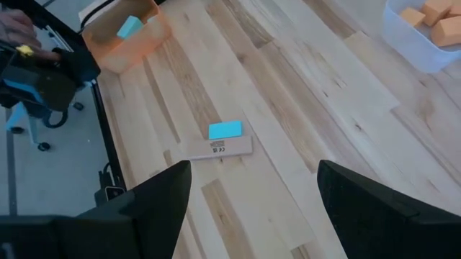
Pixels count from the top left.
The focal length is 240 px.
Is the light blue block at (x=226, y=129) or the tan block at (x=445, y=33) nearer my end effector?
=> The light blue block is nearer.
